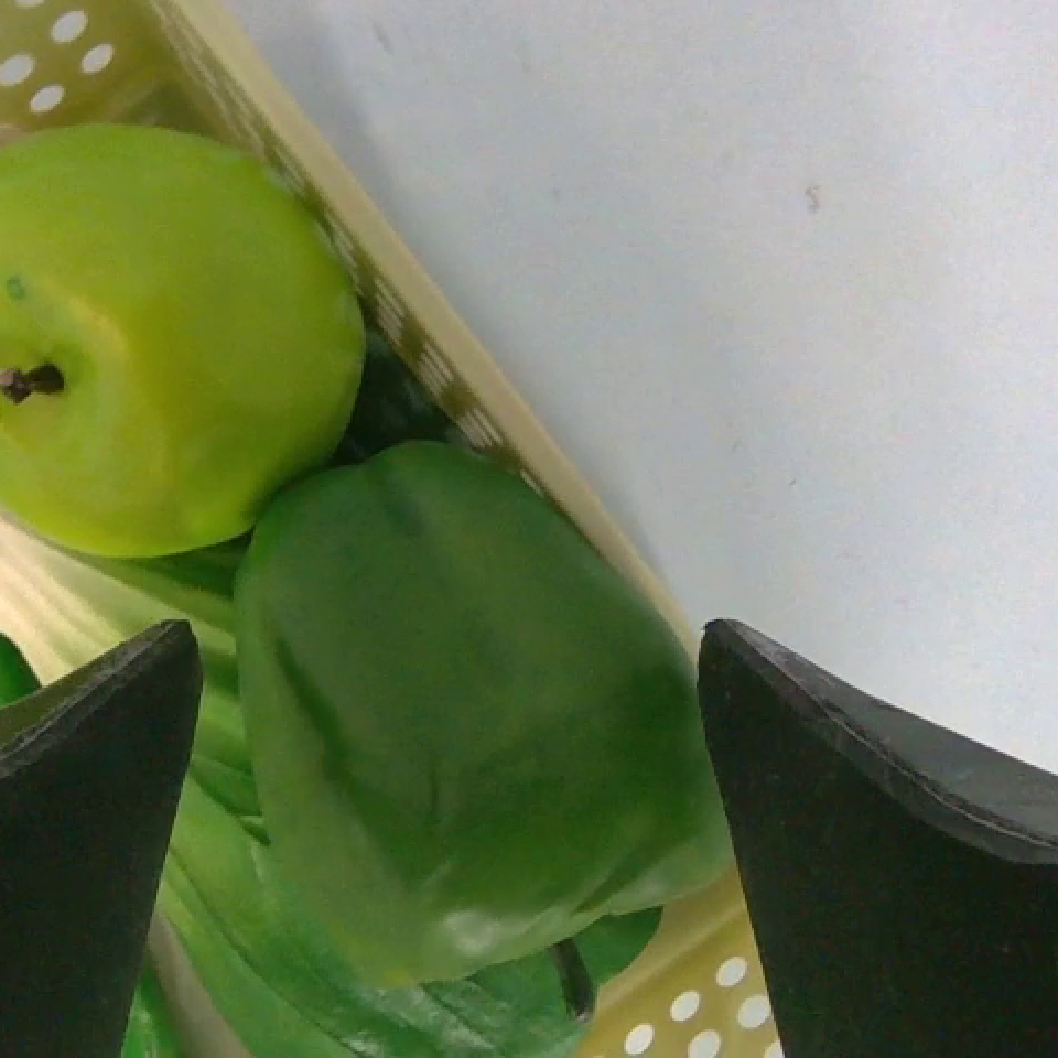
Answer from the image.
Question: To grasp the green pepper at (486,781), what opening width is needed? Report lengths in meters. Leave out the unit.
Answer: 0.07

